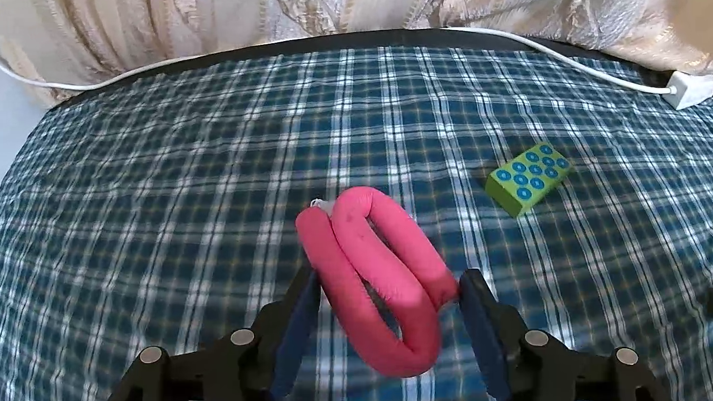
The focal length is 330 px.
direction to move the pink foam tube to reach the blue plaid cloth at (139, 221), left or right: left
In distance from the camera, the blue plaid cloth at (139, 221) compared with the pink foam tube is farther.
In this shot, the vertical image direction of the blue plaid cloth at (139, 221) with respect to the pink foam tube is up.
